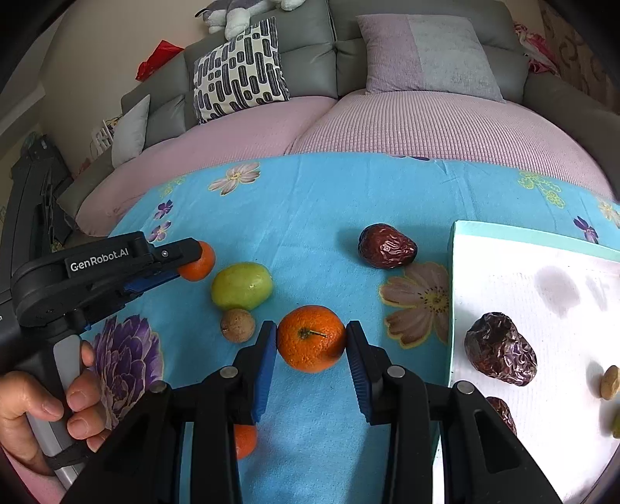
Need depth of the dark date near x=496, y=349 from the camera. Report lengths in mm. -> About 88 millimetres.
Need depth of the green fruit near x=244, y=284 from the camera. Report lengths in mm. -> About 171 millimetres.
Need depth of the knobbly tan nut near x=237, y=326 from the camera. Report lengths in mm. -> About 158 millimetres.
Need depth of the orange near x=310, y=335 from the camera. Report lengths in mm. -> About 109 millimetres.
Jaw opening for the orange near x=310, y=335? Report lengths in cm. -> Roughly 3.4 centimetres.
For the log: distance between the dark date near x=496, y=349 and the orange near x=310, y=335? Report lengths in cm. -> I'd say 9.8 centimetres.
